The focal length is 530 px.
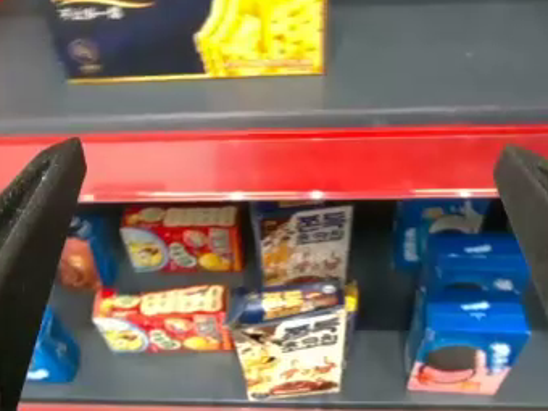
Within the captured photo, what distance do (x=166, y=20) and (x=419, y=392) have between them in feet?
1.65

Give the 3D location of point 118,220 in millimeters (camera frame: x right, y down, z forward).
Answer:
(-223, 21, 738)

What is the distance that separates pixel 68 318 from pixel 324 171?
1.700 feet

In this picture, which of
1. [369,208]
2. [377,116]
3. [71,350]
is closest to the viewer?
[377,116]

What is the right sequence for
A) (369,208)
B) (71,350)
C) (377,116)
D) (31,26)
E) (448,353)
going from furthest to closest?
(369,208) > (71,350) > (448,353) > (31,26) > (377,116)

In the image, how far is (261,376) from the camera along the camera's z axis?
57.3 centimetres

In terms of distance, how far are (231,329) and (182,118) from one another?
0.27 m

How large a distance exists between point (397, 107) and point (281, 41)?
0.257 ft

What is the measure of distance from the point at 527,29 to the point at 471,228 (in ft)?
1.10

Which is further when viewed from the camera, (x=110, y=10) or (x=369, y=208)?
(x=369, y=208)

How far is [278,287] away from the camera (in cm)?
54.1

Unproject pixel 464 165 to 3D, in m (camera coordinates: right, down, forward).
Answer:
(0.106, -0.023, 0.297)

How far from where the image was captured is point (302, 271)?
683 millimetres

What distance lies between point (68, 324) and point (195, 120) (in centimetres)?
48.8

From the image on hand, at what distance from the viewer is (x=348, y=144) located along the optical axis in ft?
0.97

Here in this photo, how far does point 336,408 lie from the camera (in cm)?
60.8

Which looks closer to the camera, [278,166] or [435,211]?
[278,166]

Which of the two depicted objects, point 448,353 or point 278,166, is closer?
point 278,166

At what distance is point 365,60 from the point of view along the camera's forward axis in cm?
33.3

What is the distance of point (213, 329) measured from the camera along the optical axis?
622 mm

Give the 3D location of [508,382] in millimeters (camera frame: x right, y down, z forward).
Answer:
(268, 203, 617)

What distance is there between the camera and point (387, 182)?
1.000 feet

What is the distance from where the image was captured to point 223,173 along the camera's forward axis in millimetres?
309
